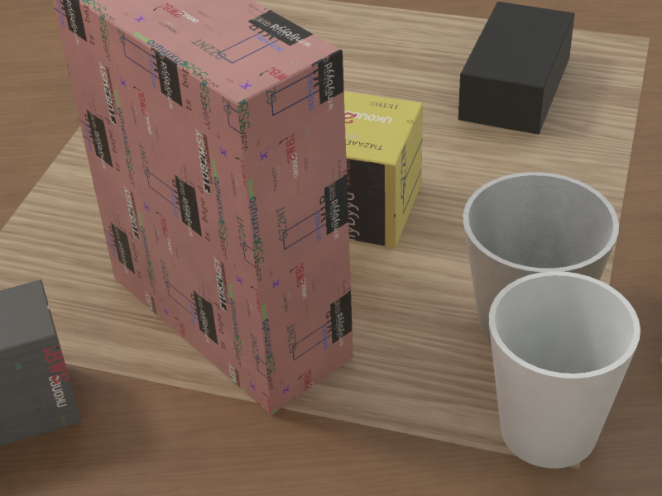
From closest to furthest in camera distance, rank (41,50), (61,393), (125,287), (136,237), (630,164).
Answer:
1. (61,393)
2. (136,237)
3. (125,287)
4. (630,164)
5. (41,50)

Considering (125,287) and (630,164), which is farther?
(630,164)

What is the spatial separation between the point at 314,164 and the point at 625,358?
0.578 feet

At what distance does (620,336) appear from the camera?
1.919ft

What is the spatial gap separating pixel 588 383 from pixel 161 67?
0.823 ft

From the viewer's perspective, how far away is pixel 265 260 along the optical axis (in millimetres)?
568

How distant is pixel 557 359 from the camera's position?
626mm

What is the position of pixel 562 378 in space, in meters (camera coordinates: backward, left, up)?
(-0.543, -0.109, -0.062)

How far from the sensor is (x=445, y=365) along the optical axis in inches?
26.12

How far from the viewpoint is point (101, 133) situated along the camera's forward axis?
63.1cm

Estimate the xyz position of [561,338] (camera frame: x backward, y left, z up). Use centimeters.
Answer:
(-61.7, -12.4, -4.9)

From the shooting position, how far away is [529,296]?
0.600m

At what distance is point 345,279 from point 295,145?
10.8cm

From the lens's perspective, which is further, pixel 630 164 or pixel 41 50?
pixel 41 50

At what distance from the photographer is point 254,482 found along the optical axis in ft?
1.994

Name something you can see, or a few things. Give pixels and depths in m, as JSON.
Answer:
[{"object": "box", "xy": [515, 67], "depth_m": 0.817}]

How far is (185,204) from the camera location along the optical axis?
0.591 metres

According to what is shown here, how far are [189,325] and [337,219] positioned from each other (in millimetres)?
130
